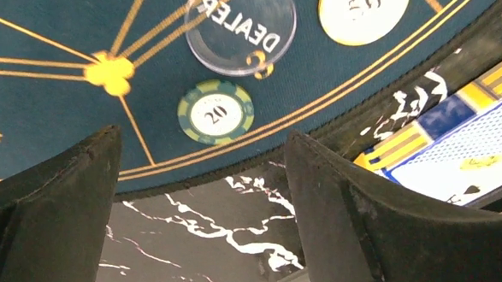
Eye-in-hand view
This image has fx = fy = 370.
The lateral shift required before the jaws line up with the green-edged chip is 7 mm to the right.
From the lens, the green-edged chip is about 192 mm away.
